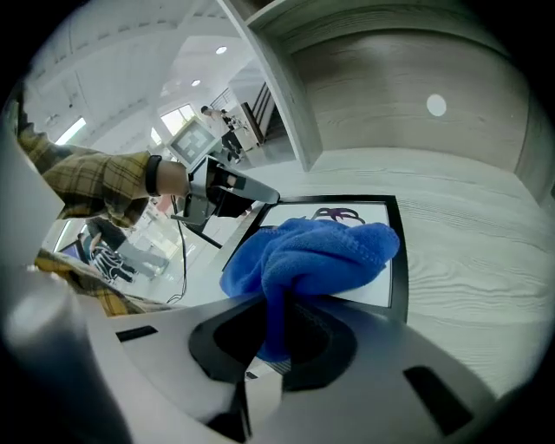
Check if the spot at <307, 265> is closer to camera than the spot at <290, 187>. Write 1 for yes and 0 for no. 1
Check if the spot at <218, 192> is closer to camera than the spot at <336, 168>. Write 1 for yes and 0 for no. 1
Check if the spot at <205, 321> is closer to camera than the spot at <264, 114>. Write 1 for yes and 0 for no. 1
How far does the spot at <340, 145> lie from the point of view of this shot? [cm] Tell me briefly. Depth: 31 cm.
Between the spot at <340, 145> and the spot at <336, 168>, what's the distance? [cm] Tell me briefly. ~12 cm
